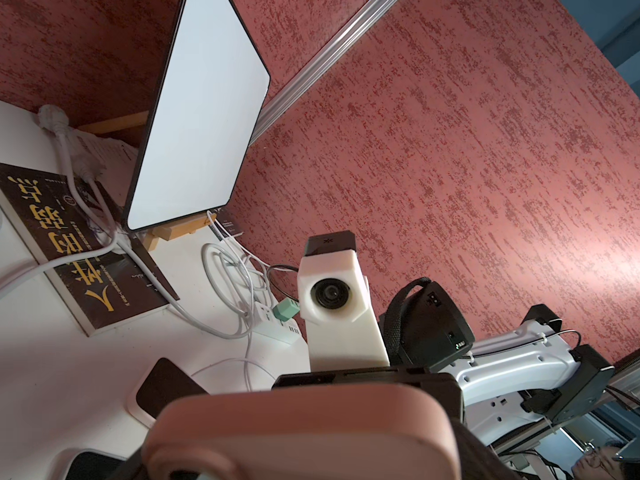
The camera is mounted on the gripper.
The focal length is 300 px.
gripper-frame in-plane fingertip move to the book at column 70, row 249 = left 0.268 metres, down 0.049 metres
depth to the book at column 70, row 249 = 0.337 metres
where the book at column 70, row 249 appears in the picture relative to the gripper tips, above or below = above
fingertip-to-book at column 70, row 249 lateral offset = left 0.268 metres
